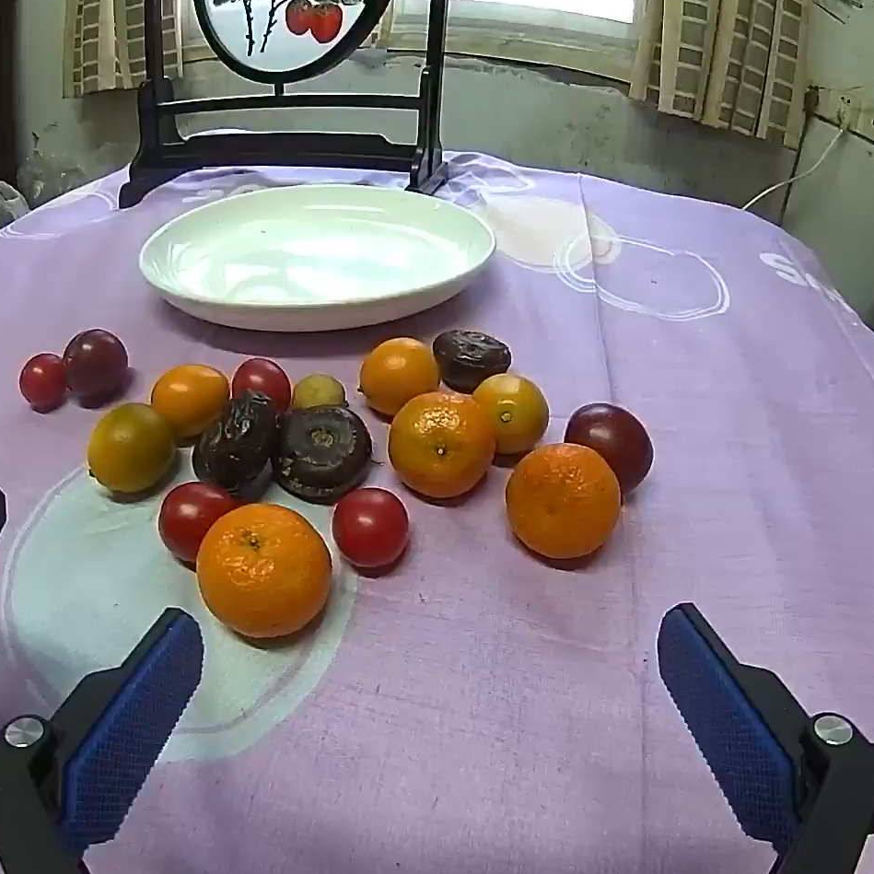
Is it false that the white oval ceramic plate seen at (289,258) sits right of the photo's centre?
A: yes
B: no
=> A
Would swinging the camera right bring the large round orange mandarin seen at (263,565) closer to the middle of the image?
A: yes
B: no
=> B
